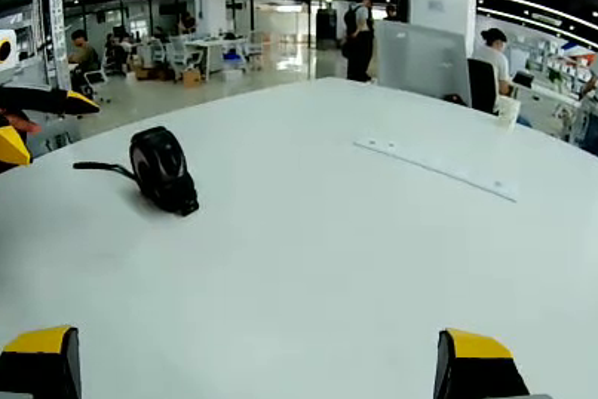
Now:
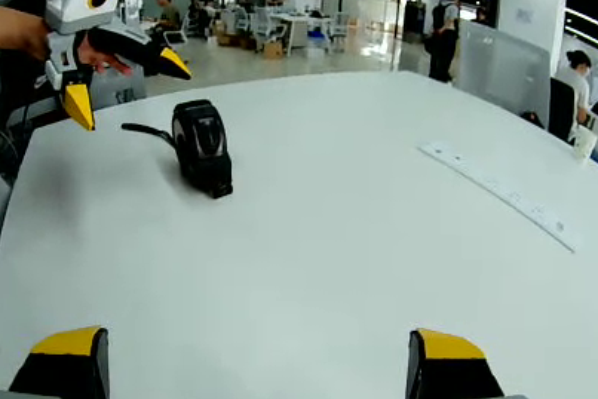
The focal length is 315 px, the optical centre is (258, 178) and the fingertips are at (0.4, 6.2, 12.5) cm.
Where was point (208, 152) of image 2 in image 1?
[172, 173]
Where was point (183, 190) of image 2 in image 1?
[149, 214]
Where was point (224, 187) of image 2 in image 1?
[192, 204]
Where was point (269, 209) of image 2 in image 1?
[236, 218]
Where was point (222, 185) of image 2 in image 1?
[190, 202]
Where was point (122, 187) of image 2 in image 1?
[89, 220]
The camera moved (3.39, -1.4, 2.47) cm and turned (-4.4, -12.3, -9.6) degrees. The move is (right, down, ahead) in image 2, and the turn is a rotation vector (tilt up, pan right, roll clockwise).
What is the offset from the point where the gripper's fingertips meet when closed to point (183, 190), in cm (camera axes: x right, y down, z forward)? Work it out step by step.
In image 1: (149, 214)
Lens distortion: too large to triangulate
Estimated depth ≈ 33.3 cm
Right of the camera ≈ -8.2 cm
Down from the camera ≈ 1.3 cm
Offset = (right, down, depth) - fingertips = (-8.2, 1.3, 33.3) - (0.4, 6.2, 12.5) = (-8.6, -4.9, 20.8) cm
Would the fingertips close on that exact spot? no
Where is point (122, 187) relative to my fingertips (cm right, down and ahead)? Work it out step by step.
In image 1: (89, 220)
Lens distortion: too large to triangulate
Estimated depth ≈ 33.6 cm
Right of the camera ≈ -15.6 cm
Down from the camera ≈ 1.1 cm
Offset = (right, down, depth) - fingertips = (-15.6, 1.1, 33.6) - (0.4, 6.2, 12.5) = (-16.0, -5.1, 21.1) cm
Would the fingertips close on that exact spot? no
